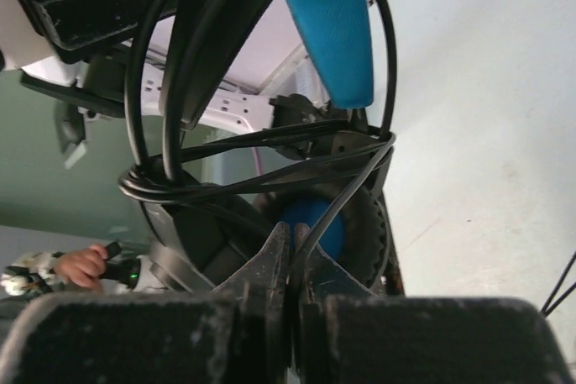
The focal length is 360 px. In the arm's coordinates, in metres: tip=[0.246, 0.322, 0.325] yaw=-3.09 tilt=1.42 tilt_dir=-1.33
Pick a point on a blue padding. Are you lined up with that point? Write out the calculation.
Blue padding: pixel (327, 2)
Where the gripper would land if it went straight down: (567, 292)
Error right in the image ~ 0.019 m, ignoring height (the point only appears left of the landing spot because of the viewpoint)
Error up in the image ~ 0.122 m
Image right, in the arm's axes = (cos(yaw), sin(yaw)) = (cos(-3.09), sin(-3.09)) = (-0.999, -0.052)
Image up, in the arm's axes = (-sin(yaw), cos(yaw)) = (0.052, -0.999)
Move = error right * image right + error up * image up = 0.019 * (-0.999, -0.052) + 0.122 * (0.052, -0.999) = (-0.013, -0.123) m
New position = tip + move = (0.246, 0.322) + (-0.013, -0.123) = (0.233, 0.199) m
Distance to move = sqrt((-0.013)**2 + (-0.123)**2) = 0.124 m
Lined up (within 0.02 m)? 0.124 >= 0.02, so no
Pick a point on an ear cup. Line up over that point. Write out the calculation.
Ear cup: pixel (363, 253)
Where the gripper would land if it went straight down: (567, 292)
Error right in the image ~ -0.028 m
Error up in the image ~ 0.005 m
Image right, in the arm's axes = (cos(yaw), sin(yaw)) = (cos(-3.09), sin(-3.09)) = (-0.999, -0.052)
Image up, in the arm's axes = (-sin(yaw), cos(yaw)) = (0.052, -0.999)
Move = error right * image right + error up * image up = -0.028 * (-0.999, -0.052) + 0.005 * (0.052, -0.999) = (0.028, -0.004) m
New position = tip + move = (0.246, 0.322) + (0.028, -0.004) = (0.274, 0.318) m
Distance to move = sqrt(0.028**2 + (-0.004)**2) = 0.028 m
Lined up already (within 0.02 m)? 0.028 >= 0.02, so no
